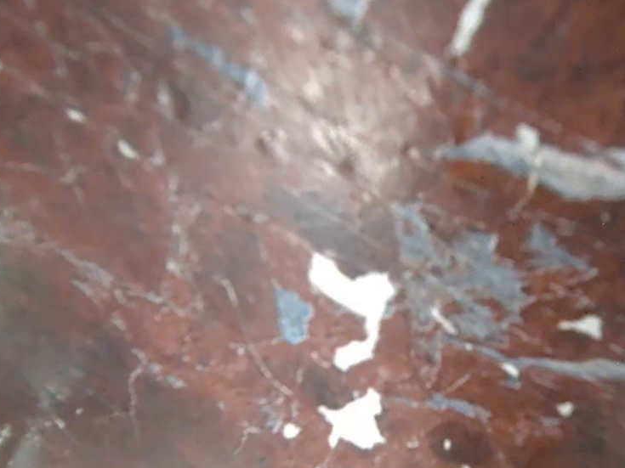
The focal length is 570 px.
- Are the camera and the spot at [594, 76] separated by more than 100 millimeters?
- Nope
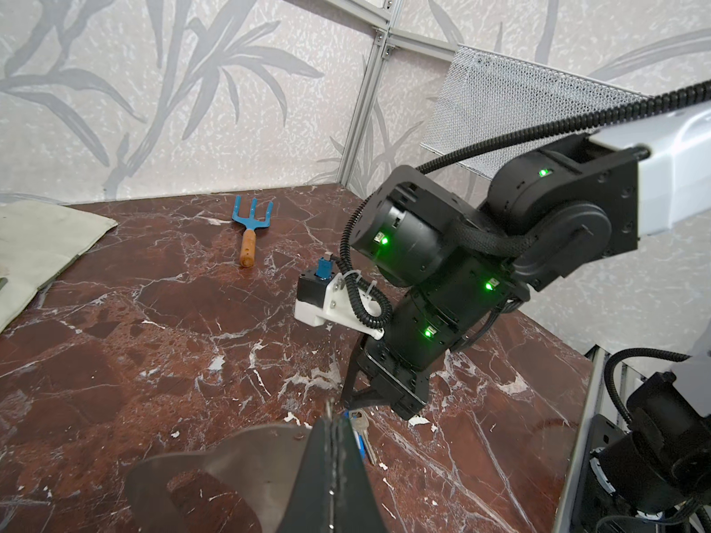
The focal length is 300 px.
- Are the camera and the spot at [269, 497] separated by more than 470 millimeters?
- Nope
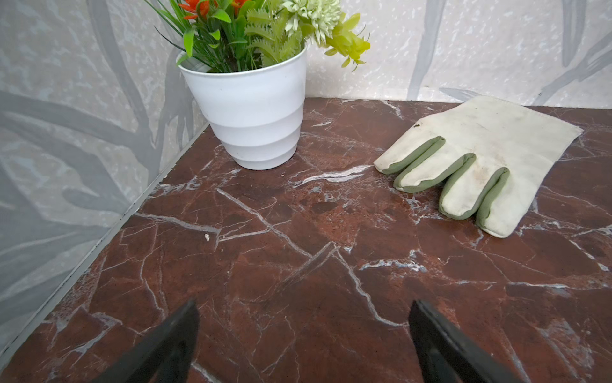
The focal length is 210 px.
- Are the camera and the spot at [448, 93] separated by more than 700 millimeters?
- Nope
